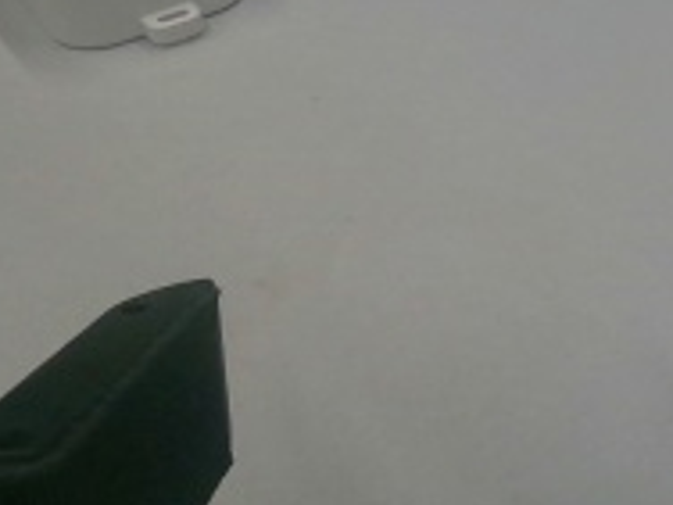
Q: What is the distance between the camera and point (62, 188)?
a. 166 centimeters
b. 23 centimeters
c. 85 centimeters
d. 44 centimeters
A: b
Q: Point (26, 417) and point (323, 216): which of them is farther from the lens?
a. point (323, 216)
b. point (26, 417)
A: a
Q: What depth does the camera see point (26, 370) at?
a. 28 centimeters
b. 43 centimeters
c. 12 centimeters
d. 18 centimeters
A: d
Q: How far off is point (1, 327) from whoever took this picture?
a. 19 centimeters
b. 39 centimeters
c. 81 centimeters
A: a
